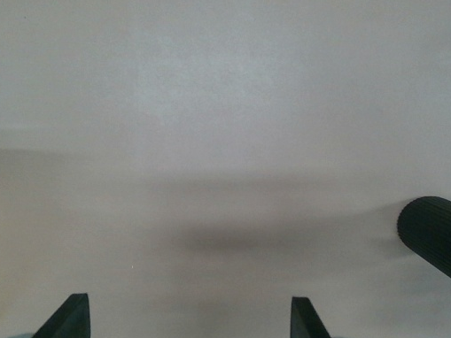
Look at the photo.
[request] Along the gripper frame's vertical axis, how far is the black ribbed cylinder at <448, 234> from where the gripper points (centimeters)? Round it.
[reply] It's 4 cm down in the gripper's frame.
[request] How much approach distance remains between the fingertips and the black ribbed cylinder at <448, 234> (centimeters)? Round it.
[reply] Roughly 27 cm.
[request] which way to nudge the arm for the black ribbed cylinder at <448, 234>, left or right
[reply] Should be right.
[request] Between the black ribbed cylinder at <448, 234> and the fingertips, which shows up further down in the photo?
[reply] In the photo, the fingertips appear further down.
